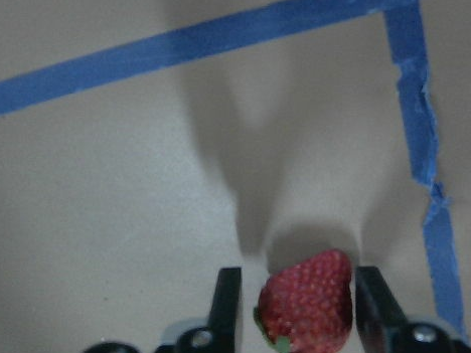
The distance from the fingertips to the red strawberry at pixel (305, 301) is 0.9 in.
